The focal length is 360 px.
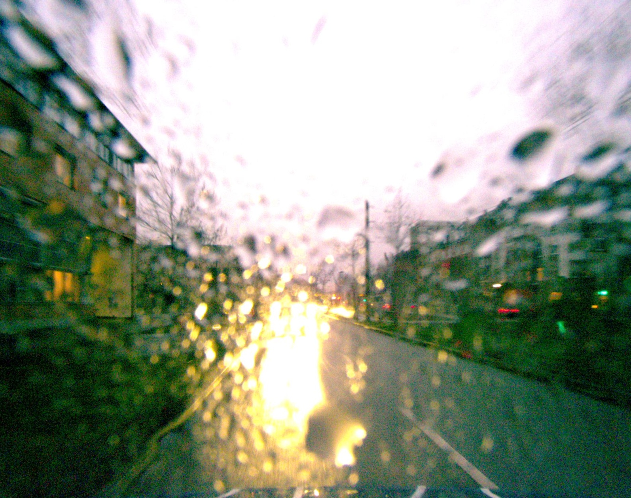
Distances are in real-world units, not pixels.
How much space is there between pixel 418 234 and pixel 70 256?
19.7 metres

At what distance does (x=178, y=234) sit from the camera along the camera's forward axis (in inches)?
718

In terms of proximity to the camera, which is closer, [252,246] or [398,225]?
[398,225]

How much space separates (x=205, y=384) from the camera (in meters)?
6.69

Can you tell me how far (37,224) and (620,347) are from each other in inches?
1004

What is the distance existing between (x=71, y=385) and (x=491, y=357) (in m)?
9.61

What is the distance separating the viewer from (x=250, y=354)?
458 inches

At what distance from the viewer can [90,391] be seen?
6048 mm

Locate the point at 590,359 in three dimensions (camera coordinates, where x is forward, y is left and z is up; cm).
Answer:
(902, -689, -280)

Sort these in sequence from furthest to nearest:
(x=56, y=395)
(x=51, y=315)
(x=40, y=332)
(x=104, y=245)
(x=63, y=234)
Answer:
(x=104, y=245) → (x=63, y=234) → (x=51, y=315) → (x=40, y=332) → (x=56, y=395)

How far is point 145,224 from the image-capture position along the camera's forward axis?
17.9 metres

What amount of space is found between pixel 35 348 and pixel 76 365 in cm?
396

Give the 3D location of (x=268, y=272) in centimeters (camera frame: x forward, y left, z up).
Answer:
(6850, 912, -471)

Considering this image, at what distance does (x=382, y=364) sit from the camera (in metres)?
9.30

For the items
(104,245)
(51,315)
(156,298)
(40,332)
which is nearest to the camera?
(40,332)

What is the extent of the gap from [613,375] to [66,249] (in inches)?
948

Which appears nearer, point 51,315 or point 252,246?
point 51,315

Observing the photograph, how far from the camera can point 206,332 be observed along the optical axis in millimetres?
18682

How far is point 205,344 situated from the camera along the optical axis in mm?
13724

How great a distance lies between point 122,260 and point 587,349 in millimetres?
30109

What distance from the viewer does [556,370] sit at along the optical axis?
7.08 m

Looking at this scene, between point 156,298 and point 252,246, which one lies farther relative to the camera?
point 156,298

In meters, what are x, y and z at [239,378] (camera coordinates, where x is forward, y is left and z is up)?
(7.88, 1.76, -2.98)
